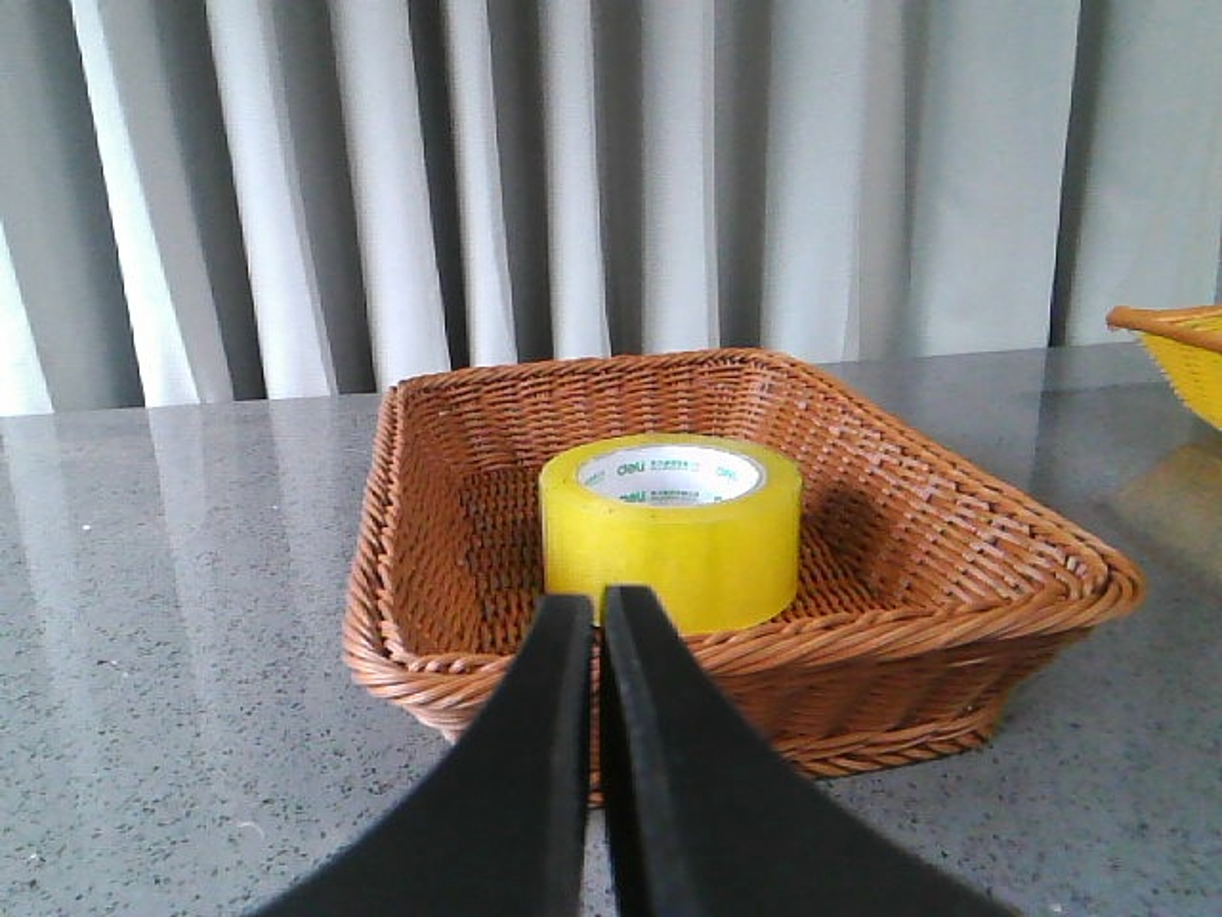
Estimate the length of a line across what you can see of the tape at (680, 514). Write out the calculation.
Actual size ≈ 10.3 cm
Edge pixels: (543, 528), (797, 538)
Size in pixels = sqrt((797 - 543)^2 + (538 - 528)^2) = 254 px
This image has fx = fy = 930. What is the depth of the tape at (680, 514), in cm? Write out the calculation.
Depth = focal length * actual size / size in pixels = 930 * 10.3 / 254 = 37.7 cm
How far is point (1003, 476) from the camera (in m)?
0.551
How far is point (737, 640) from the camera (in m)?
0.253
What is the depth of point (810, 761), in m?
0.298
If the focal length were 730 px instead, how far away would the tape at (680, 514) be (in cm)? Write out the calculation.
Depth = focal length * actual size / size in pixels = 730 * 10.3 / 254 = 29.6 cm
